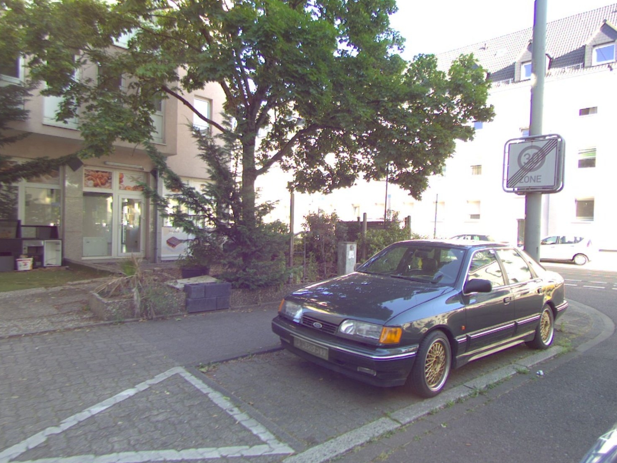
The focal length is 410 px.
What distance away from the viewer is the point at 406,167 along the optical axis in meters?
12.2

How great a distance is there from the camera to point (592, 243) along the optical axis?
2286 cm

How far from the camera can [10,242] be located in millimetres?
10662

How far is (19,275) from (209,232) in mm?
5975

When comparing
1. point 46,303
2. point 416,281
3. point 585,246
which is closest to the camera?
point 416,281

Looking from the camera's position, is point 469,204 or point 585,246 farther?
point 469,204

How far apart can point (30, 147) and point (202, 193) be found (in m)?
8.62

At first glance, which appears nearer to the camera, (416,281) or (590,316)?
(416,281)

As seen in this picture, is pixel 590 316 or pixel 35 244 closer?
pixel 590 316

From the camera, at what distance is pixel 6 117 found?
867cm

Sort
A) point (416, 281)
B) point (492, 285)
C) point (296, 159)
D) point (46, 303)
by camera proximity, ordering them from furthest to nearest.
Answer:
point (296, 159), point (46, 303), point (492, 285), point (416, 281)

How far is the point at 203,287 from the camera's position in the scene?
647cm

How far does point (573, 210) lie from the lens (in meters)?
26.5

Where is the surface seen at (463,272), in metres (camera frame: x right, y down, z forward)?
(1.65, 0.42, 4.57)

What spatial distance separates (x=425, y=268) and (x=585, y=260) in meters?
22.5

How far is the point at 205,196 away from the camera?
638cm

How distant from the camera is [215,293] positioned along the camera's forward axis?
6.64 m

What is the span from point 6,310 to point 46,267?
19.3 ft

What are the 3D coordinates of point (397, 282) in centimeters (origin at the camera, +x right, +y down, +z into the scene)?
(93, 52, 446)

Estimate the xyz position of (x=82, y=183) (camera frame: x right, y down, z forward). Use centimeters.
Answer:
(-722, -148, 1274)

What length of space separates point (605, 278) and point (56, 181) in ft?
59.2

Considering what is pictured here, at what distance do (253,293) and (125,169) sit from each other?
919 cm

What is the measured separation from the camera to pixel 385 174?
13.0 meters
